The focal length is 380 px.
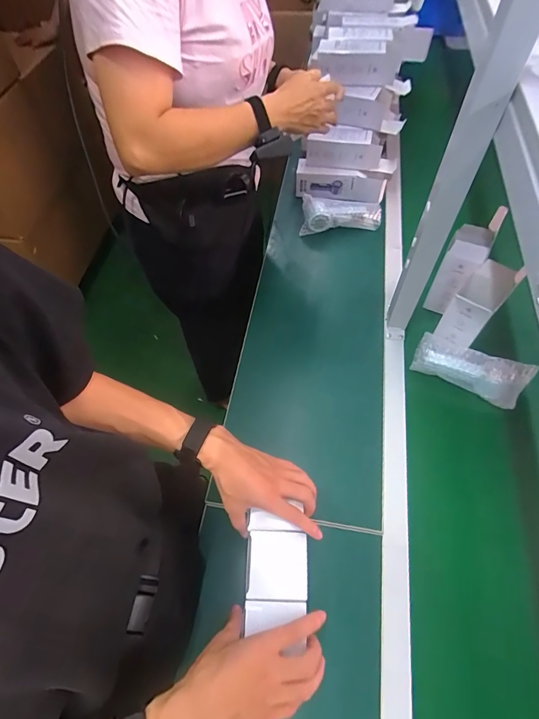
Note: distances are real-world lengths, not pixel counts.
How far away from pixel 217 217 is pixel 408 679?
841mm

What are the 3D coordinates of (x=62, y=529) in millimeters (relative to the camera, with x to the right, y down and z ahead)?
(-150, 123, 273)

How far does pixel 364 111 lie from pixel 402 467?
87.6 cm

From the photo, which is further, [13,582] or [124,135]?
[124,135]

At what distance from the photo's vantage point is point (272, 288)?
96.7cm

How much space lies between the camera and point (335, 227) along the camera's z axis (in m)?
1.003

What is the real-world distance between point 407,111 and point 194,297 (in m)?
0.819

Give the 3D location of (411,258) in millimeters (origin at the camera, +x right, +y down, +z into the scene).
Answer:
(263, -188, 703)

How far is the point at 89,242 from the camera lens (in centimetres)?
184.7

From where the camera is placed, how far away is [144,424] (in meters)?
0.439

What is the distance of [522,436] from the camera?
0.719 m

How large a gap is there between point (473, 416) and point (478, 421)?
0.012 meters

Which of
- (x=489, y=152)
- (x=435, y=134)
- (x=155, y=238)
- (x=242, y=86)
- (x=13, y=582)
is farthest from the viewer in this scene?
(x=435, y=134)

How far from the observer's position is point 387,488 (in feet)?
2.295

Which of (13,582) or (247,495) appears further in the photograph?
(247,495)

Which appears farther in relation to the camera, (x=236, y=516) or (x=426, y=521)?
(x=426, y=521)

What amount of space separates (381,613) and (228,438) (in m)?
0.408

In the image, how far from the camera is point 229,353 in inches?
43.76

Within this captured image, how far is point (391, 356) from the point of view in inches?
32.03

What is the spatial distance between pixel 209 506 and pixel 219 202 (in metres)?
0.568

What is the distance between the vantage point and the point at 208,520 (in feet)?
2.094

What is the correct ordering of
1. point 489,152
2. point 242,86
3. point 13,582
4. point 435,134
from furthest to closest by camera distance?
1. point 435,134
2. point 242,86
3. point 489,152
4. point 13,582

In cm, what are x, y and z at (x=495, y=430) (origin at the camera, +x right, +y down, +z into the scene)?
(44.0, 13.9, 73.6)
